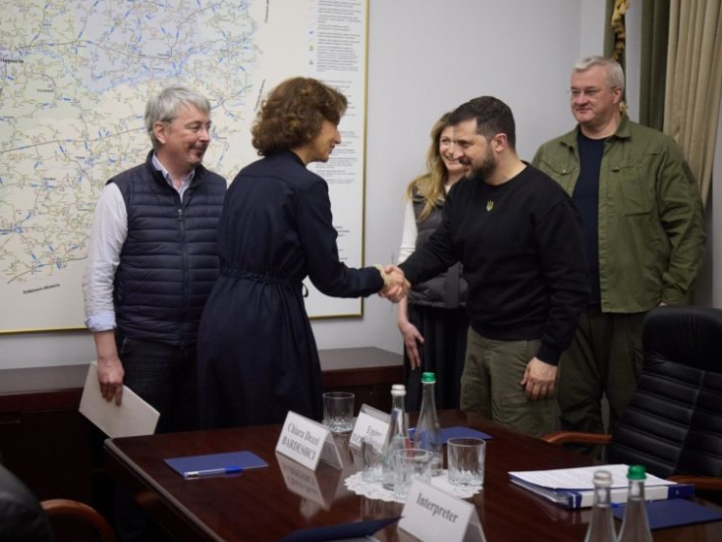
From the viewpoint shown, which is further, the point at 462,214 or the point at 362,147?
the point at 362,147

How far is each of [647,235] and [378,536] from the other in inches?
97.1

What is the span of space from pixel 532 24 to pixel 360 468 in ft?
10.6

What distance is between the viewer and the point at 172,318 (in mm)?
3420

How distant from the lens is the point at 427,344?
13.6ft

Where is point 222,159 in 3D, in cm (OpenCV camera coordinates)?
(-59, -48, 425)

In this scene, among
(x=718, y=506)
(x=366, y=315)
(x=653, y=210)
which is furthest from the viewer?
(x=366, y=315)

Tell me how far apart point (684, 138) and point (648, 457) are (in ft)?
5.83

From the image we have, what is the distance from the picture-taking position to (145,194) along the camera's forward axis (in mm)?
3407

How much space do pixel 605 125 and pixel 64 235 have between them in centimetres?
223

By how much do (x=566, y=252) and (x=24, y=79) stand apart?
7.24 ft

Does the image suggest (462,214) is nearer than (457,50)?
Yes

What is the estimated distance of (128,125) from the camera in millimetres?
4057

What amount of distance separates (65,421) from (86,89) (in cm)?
132

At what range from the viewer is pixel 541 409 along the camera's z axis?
3291 millimetres

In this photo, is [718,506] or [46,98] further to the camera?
[46,98]

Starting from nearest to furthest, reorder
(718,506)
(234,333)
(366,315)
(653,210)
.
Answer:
(718,506)
(234,333)
(653,210)
(366,315)

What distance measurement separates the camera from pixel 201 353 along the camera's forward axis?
307cm

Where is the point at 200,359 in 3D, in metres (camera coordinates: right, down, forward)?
(-0.50, 0.27, 3.07)

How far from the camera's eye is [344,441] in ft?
8.23

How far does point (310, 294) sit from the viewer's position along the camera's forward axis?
447 centimetres

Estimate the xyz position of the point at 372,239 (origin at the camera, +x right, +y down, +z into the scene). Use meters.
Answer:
(0.05, -0.15, 4.58)

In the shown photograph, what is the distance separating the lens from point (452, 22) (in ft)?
15.5
